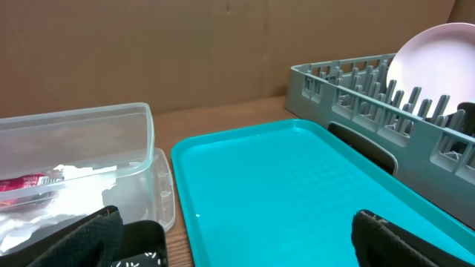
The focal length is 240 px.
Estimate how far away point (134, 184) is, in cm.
24.1
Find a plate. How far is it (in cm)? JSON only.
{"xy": [433, 65], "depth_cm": 49.8}
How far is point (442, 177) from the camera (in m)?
0.317
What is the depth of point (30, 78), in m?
0.480
